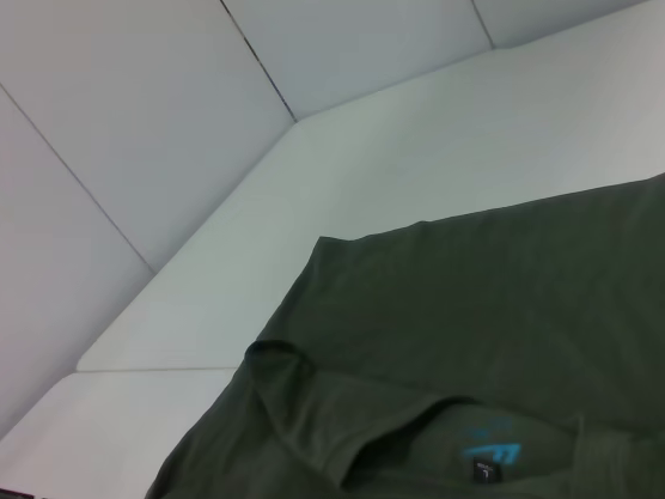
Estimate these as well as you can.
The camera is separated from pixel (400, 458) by 469 mm.
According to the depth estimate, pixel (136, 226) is 1055 mm from the camera.
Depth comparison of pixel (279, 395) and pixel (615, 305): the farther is pixel (279, 395).
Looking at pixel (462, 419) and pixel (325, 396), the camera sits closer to pixel (462, 419).
